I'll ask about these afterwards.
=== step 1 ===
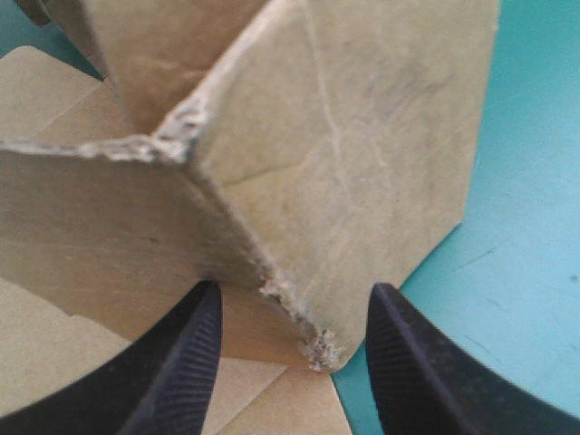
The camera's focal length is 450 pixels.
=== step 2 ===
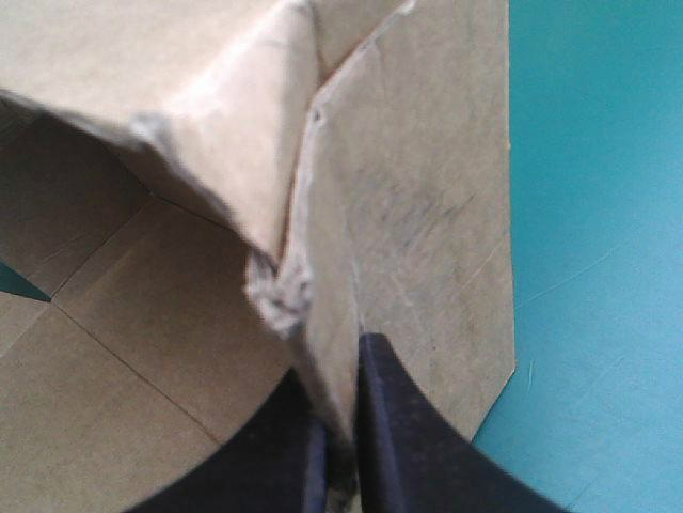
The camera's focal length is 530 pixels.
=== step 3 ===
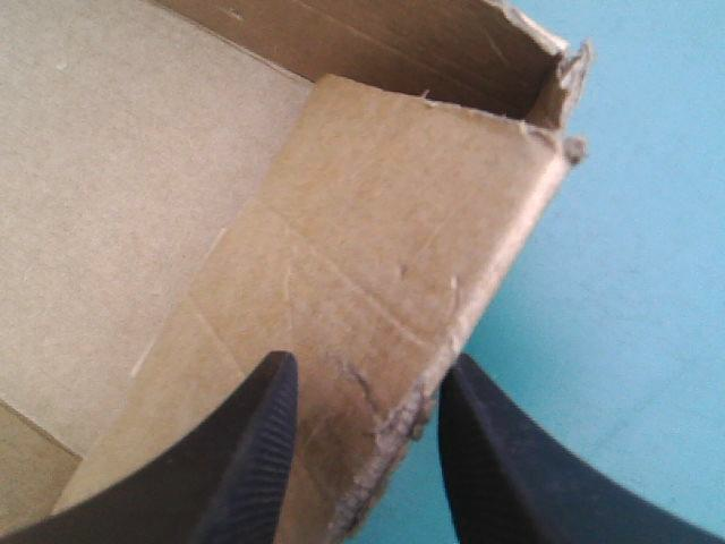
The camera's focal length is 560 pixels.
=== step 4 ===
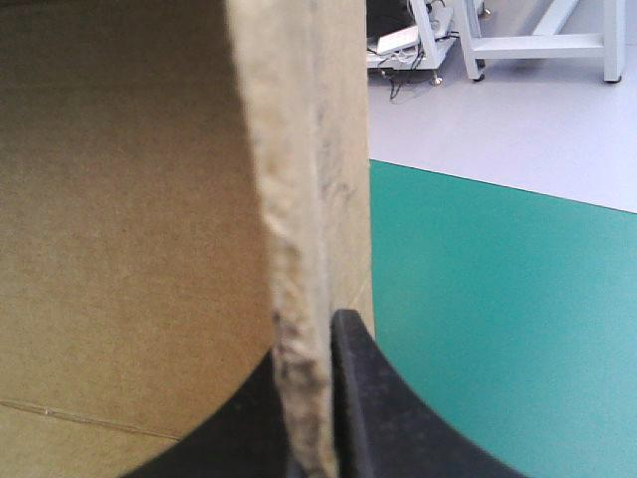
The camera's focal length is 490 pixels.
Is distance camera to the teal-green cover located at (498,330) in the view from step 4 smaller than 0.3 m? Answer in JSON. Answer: {"result": false}
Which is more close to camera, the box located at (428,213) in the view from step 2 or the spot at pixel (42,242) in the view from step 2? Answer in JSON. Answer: {"result": "box located at (428,213) in the view from step 2"}
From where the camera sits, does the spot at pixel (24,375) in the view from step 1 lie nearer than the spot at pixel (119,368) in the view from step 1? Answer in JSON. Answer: {"result": false}
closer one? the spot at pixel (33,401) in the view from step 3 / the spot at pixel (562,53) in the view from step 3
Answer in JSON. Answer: {"result": "spot at pixel (562,53) in the view from step 3"}
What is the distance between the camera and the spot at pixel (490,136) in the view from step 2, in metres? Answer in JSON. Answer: {"result_m": 0.135}
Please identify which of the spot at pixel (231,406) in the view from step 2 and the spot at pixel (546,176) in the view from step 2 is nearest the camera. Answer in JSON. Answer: {"result": "spot at pixel (231,406) in the view from step 2"}
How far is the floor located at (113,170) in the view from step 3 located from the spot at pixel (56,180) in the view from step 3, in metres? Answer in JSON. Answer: {"result_m": 0.027}
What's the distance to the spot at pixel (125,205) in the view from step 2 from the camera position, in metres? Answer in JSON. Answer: {"result_m": 0.291}
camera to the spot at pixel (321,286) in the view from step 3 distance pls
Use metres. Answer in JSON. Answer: {"result_m": 0.148}
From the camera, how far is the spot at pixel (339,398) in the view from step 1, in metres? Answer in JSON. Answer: {"result_m": 0.222}
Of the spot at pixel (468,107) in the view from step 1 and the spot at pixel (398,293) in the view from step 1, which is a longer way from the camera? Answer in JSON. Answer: {"result": "spot at pixel (468,107) in the view from step 1"}
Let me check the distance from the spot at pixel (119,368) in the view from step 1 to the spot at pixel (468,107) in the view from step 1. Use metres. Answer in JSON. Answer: {"result_m": 0.144}
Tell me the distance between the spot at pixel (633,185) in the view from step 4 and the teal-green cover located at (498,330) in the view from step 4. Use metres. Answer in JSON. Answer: {"result_m": 1.271}
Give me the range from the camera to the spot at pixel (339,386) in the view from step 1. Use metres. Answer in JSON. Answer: {"result_m": 0.223}
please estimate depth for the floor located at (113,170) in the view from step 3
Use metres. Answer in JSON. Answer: {"result_m": 0.233}
